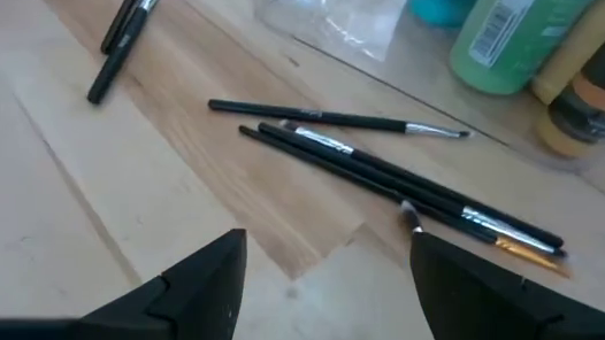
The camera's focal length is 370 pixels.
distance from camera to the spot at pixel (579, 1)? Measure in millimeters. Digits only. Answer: 184
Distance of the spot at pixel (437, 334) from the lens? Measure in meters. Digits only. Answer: 0.090
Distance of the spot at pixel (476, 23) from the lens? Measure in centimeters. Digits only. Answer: 21.5
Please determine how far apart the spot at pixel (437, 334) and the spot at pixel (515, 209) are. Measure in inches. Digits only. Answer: 4.6
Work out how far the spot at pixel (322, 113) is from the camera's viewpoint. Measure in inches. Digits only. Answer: 7.9
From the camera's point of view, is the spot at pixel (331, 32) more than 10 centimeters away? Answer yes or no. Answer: yes
